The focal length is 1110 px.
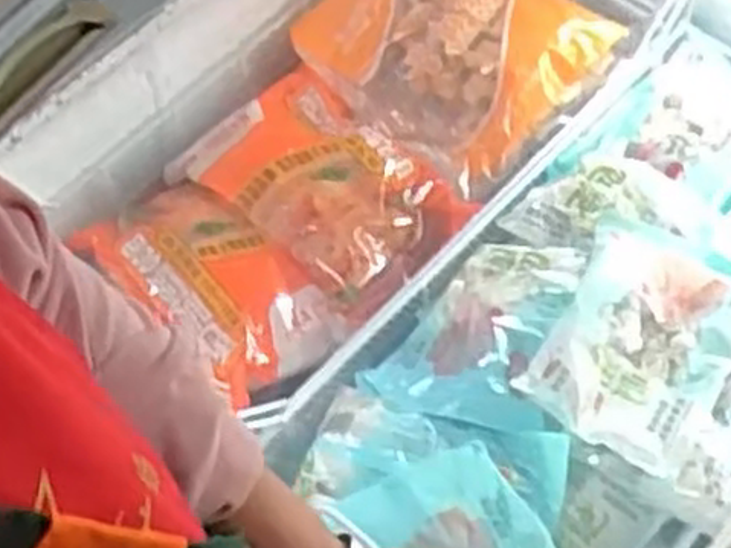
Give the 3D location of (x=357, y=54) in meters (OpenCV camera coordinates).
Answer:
(-0.008, -0.233, 1.183)

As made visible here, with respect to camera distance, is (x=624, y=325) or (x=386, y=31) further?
(x=386, y=31)

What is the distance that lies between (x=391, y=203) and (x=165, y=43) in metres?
0.272

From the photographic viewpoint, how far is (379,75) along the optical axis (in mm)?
1175

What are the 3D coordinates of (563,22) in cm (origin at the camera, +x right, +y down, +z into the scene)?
(20.0, -25.3, 112.0)

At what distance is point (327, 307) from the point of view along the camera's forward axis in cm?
103.1

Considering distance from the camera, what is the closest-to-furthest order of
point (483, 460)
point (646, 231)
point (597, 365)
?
point (483, 460) → point (597, 365) → point (646, 231)

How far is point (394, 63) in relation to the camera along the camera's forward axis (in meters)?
1.165

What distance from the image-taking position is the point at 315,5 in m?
1.182

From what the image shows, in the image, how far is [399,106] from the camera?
46.11 inches

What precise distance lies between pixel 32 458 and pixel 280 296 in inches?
29.17

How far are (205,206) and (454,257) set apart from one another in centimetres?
25.0

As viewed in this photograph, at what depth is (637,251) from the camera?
99.0cm

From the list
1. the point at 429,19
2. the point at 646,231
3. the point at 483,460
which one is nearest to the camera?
the point at 483,460

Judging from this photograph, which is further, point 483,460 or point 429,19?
point 429,19

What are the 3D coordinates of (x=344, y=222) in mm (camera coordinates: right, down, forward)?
(-20, -49, 1049)

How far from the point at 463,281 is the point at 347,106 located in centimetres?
27.5

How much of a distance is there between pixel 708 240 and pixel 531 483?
0.288 meters

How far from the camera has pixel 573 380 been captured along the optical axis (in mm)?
900

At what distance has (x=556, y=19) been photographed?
1132mm

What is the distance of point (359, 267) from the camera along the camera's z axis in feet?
3.412

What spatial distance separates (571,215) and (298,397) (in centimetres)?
30.5

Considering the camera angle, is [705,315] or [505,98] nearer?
[705,315]
